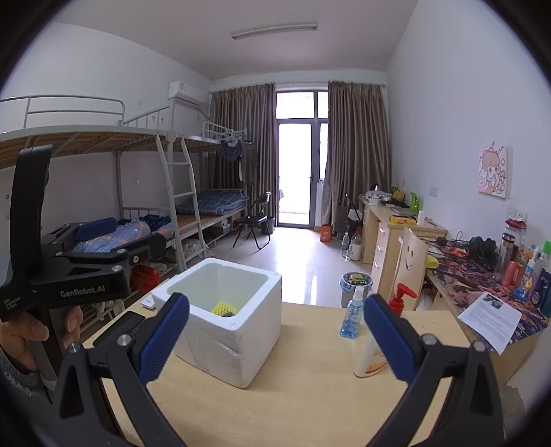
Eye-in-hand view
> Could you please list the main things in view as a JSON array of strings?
["white bin", "bottle with a red pump top", "table", "bunk bed", "ladder", "curtains", "glass door", "air conditioner", "ceiling light", "sheet of paper"]
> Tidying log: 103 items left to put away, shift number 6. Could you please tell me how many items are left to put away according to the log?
There are 103 items left to put away.
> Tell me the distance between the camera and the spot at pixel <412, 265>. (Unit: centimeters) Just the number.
83.6
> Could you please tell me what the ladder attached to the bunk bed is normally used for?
It is normally used for climbing up to and down from the top bunk.
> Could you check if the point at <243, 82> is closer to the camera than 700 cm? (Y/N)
Y
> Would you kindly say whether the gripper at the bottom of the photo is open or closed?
The gripper is open, with its two jaws spread apart.
